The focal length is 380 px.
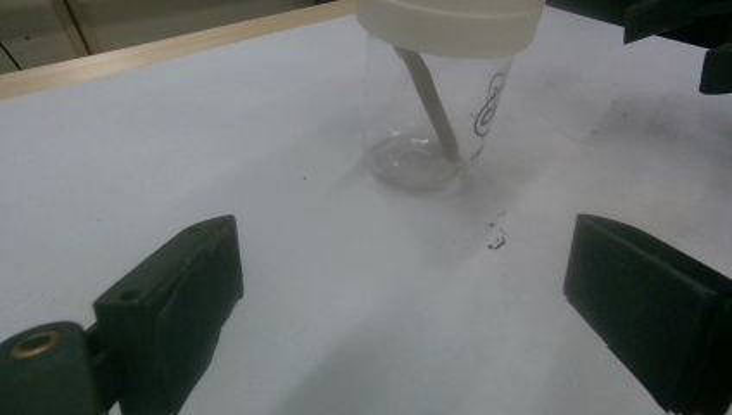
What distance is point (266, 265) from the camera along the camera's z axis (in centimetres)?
17.9

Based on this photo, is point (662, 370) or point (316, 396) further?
point (316, 396)

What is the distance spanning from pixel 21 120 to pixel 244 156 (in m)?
0.155

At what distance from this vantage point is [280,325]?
0.158 metres

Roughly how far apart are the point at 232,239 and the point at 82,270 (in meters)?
0.130

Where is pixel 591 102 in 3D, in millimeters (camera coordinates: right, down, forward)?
(191, -89, 316)

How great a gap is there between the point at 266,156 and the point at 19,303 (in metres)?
0.136

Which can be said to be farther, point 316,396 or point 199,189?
point 199,189

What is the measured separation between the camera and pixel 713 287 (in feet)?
0.199

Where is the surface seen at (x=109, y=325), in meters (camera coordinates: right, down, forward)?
(-0.040, 0.018, 0.057)

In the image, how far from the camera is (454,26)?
141 mm

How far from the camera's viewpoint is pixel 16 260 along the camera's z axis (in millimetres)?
171

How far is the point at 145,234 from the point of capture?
0.187 metres

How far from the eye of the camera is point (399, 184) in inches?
8.57

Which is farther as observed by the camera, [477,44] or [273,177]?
[273,177]

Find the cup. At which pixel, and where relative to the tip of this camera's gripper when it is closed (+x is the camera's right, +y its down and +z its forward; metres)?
[432, 130], offset (0.023, -0.046, 0.073)

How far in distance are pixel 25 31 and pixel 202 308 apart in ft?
4.695

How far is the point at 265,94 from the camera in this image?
0.952ft
